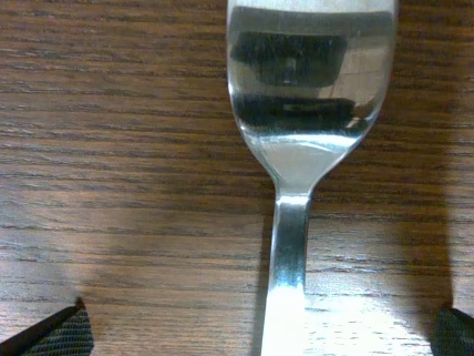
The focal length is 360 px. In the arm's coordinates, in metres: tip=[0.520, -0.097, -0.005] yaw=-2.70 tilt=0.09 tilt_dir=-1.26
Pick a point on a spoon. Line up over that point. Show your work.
Spoon: pixel (308, 43)
Where the gripper would land: (256, 325)
Offset right in the image ≈ 0.009 m
Offset up in the image ≈ 0.069 m
Image right, in the arm's axes = (cos(yaw), sin(yaw)) = (cos(-2.70), sin(-2.70)) = (-0.904, -0.427)
Image up, in the arm's axes = (-sin(yaw), cos(yaw)) = (0.427, -0.904)
Move = offset right × image right + offset up × image up = 0.009 × (-0.904, -0.427) + 0.069 × (0.427, -0.904) = (0.021, -0.066) m
Goal = tip + move = (0.520, -0.097) + (0.021, -0.066) = (0.541, -0.163) m
Length of the move = √(0.021² + (-0.066)²) = 0.069 m
Lined up before the move (within 0.02 m)? 0.069 ≥ 0.02, so no
